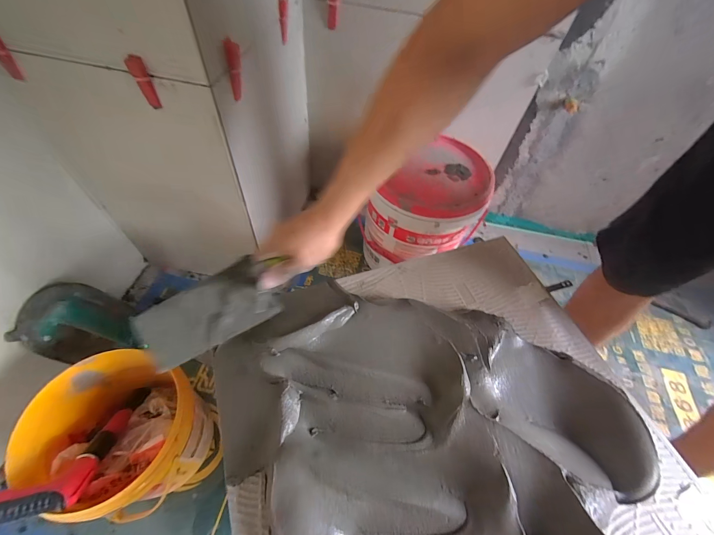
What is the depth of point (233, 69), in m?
0.49
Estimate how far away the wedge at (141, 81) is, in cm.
47.0
